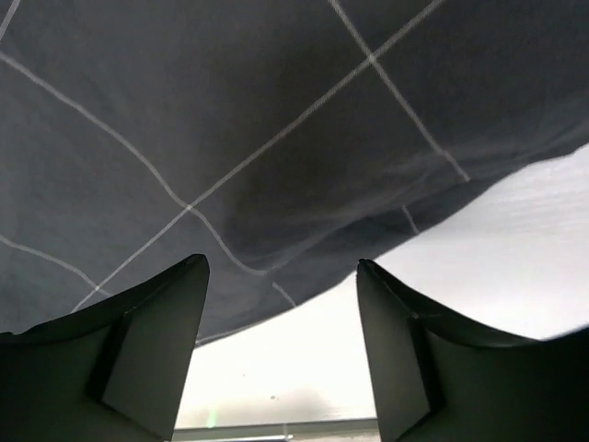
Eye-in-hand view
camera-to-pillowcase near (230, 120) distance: 14 centimetres
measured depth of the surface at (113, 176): 18 centimetres
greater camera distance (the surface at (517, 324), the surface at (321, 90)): the surface at (517, 324)
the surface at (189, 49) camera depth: 13 centimetres
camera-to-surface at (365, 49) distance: 12 centimetres
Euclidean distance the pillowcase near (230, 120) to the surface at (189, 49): 3 centimetres
